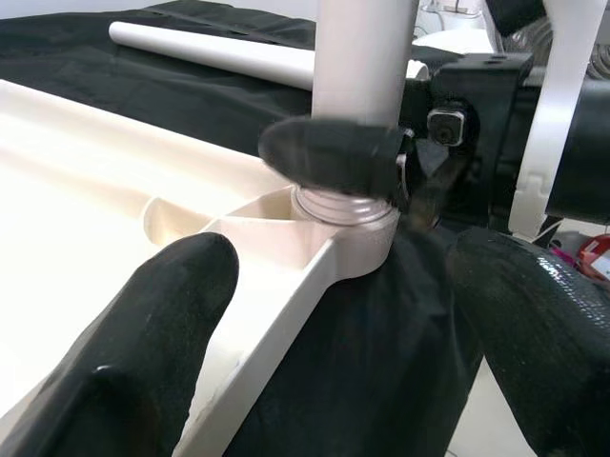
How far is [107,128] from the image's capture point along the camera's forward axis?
24.9 cm

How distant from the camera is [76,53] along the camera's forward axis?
42.3 cm

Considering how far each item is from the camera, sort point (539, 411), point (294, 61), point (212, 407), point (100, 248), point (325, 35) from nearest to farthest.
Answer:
point (539, 411)
point (212, 407)
point (325, 35)
point (100, 248)
point (294, 61)

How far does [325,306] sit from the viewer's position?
7.57 inches

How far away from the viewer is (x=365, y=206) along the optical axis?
0.545ft

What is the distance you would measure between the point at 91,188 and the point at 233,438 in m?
0.165

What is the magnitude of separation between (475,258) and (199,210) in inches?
5.85

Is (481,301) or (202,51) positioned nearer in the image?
(481,301)

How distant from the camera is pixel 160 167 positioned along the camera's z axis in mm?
238

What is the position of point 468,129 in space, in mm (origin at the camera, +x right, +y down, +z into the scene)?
(53, -32, 131)

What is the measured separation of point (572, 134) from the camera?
0.111 metres

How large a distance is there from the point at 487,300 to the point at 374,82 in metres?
0.092

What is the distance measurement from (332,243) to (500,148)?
77mm

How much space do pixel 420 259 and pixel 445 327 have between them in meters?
0.044

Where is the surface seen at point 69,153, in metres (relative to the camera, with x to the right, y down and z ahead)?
(-0.158, -0.045, 0.250)

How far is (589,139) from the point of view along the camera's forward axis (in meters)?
0.110

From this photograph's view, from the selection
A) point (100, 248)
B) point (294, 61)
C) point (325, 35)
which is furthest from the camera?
point (294, 61)

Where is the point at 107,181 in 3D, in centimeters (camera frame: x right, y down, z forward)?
(-11.8, -2.5, 22.3)

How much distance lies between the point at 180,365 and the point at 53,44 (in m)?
0.515

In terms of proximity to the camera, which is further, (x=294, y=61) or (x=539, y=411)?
(x=294, y=61)

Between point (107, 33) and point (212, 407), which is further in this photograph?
point (107, 33)

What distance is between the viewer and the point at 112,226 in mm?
211

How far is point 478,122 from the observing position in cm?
12.9
